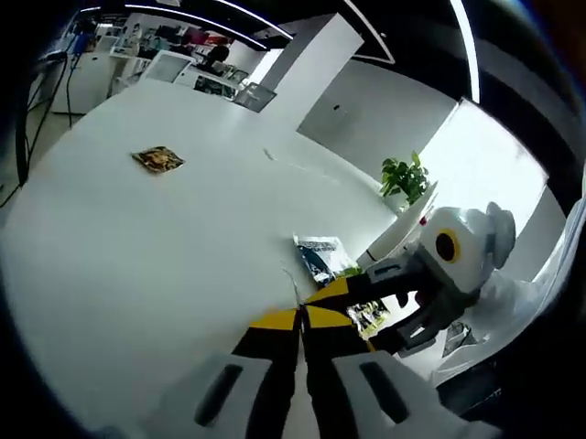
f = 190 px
Quick one: pixel (410, 78) or pixel (226, 198), which is farther out from the camera?
Answer:
Pixel (410, 78)
Quick one: pixel (290, 91) or pixel (356, 154), which is farther out from the camera?
Answer:
Pixel (356, 154)
Quick one: pixel (327, 264) or pixel (393, 198), which is farther out from the camera?
Answer:
Pixel (393, 198)
Depth estimate for pixel (310, 176), please. (in inches)
Answer:
~20.2 in
How far is it from pixel (410, 78) over to pixel (327, 264), in inches?
Answer:
~139.5 in
Straight-line distance, pixel (310, 176) to pixel (356, 154), in inches?
Answer:
~101.6 in
